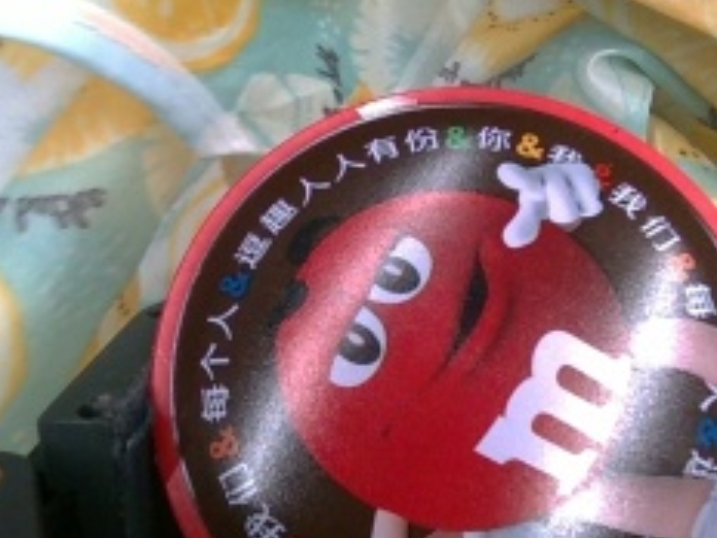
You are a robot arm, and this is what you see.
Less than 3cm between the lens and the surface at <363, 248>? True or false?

false

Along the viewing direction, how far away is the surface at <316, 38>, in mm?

130mm

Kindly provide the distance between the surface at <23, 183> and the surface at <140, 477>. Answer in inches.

2.1in

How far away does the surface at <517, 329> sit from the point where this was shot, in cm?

7.1cm

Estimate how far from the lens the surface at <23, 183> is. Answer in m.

0.103m

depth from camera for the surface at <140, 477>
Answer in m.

0.071m

